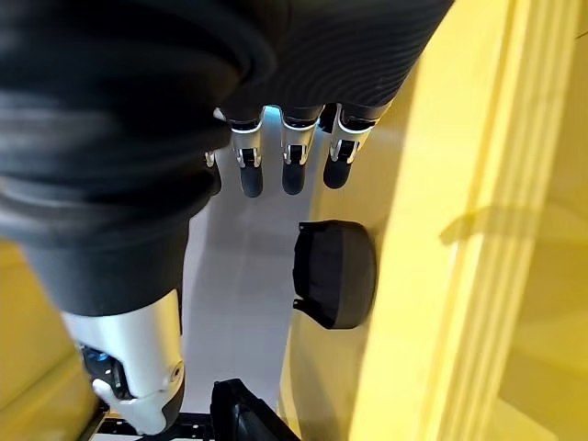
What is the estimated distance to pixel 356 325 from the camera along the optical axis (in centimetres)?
31.2

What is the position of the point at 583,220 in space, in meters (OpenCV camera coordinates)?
(0.213, -0.010, 0.201)

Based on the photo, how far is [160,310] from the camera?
0.247 feet

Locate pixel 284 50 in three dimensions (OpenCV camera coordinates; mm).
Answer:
(1, -42, 67)

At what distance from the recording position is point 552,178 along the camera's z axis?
0.198 m

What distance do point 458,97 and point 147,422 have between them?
256 millimetres

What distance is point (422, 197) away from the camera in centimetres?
23.6

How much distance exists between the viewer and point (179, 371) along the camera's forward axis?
9.1 centimetres

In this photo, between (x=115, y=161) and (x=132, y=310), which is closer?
(x=115, y=161)

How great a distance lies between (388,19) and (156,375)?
107 mm

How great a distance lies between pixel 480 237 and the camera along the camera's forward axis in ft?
0.607

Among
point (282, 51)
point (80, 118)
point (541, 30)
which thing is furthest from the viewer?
point (541, 30)

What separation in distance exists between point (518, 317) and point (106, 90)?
26.8 cm

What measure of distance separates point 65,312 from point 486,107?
0.236 metres

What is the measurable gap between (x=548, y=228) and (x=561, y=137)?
62 mm

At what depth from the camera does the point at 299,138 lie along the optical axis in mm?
168

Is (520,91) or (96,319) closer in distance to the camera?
(96,319)

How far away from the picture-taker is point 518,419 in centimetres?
21.6

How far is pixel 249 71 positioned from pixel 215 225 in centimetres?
53.8

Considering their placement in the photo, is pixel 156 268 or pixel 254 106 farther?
pixel 254 106

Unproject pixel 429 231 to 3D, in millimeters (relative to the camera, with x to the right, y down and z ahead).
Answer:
(115, -2, 224)

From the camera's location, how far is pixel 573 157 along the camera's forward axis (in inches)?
7.82

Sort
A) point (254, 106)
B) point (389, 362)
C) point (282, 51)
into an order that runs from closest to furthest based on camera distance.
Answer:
point (282, 51), point (254, 106), point (389, 362)
